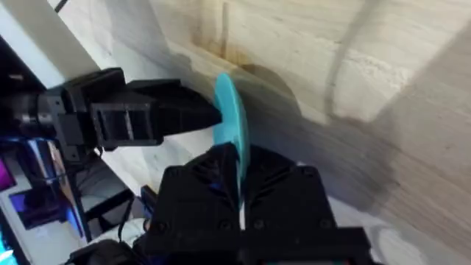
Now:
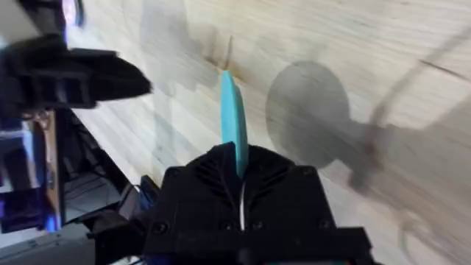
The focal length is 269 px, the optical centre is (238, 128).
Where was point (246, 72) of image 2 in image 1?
[255, 58]
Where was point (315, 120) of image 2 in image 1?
[377, 131]
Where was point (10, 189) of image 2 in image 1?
[27, 185]
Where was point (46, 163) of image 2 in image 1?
[52, 160]
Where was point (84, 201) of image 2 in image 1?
[101, 187]
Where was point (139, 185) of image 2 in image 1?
[140, 197]
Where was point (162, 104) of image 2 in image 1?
hidden
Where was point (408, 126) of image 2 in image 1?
out of view
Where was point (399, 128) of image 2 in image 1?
out of view
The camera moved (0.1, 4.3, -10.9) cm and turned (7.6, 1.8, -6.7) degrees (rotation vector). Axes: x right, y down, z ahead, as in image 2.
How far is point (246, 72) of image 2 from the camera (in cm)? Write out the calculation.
Match in image 1: (255, 58)
Lens distortion: small
Corrected for the turn = (255, 58) rotated by (-7.6, -1.8, 6.7) degrees = (252, 97)
Parallax in y = 97 - 72 = 25 px
Pixels from centre = 97 - 128 = -31 px
Depth = (focal length × move down - pixels from centre × move ahead) / parallax = (269 × 4.3 - (-31) × (-10.9)) / 25 = (1156.7 - 337.9) / 25 = 818.8 / 25 = 32.8 cm
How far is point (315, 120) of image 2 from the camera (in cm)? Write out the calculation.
Match in image 1: (377, 131)
Lens distortion: small
Corrected for the turn = (377, 131) rotated by (-7.6, -1.8, 6.7) degrees = (365, 182)
Parallax in y = 182 - 120 = 62 px
Pixels from centre = 182 - 128 = 54 px
Depth = (focal length × move down - pixels from centre × move ahead) / parallax = (269 × 4.3 - 54 × (-10.9)) / 62 = (1156.7 - (-588.6)) / 62 = 1745.3 / 62 = 28.1 cm
